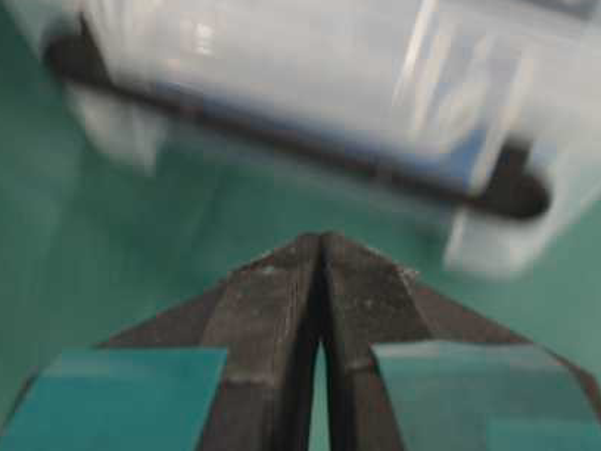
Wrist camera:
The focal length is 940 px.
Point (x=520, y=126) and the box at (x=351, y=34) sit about 4.6 centimetres from each other.
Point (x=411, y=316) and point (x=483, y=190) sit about 17.1 centimetres from each other.
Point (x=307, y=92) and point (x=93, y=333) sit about 15.6 centimetres from each other.
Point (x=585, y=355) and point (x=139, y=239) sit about 17.4 centimetres from each other.
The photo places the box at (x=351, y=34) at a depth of 22.4 centimetres.
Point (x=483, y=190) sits 26.9 centimetres from the camera.
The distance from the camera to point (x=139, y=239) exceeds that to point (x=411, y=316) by 25.6 centimetres.
